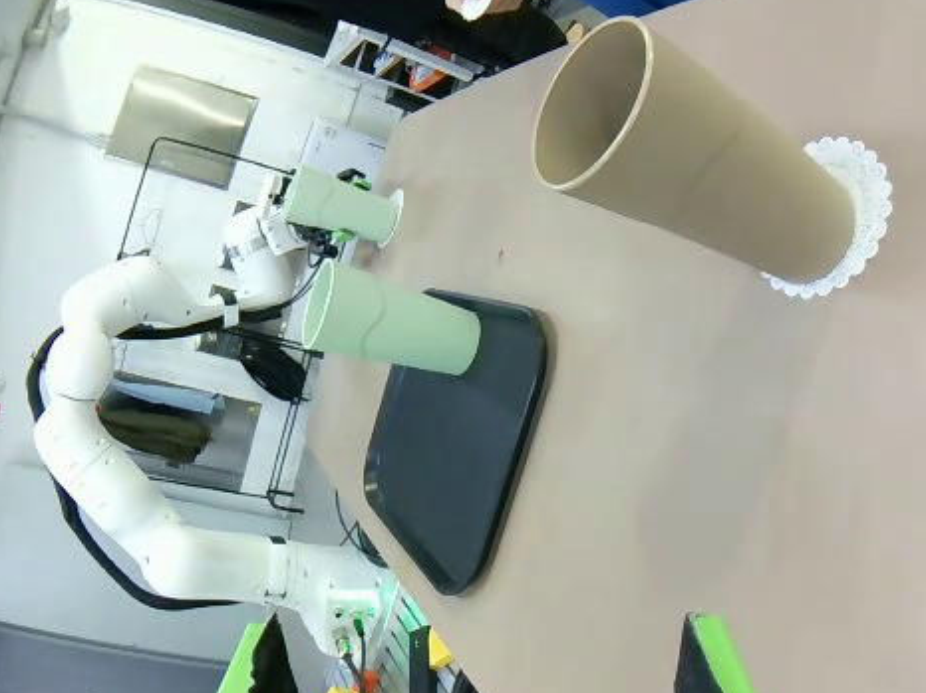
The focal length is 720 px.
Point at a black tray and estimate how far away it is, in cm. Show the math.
Position in the image: (452, 435)
Endpoints: (413, 559), (491, 300)
Apparent size = √((491 - 413)² + (559 - 300)²) = 270 px
Actual size ≈ 26.3 cm
Depth = focal length × actual size / apparent size = 720 × 26.3 / 270 = 70.1 cm
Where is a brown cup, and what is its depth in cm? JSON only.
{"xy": [640, 138], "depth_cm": 26.2}
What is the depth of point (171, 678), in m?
4.65
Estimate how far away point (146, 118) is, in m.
3.69
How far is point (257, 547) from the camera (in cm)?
107.6
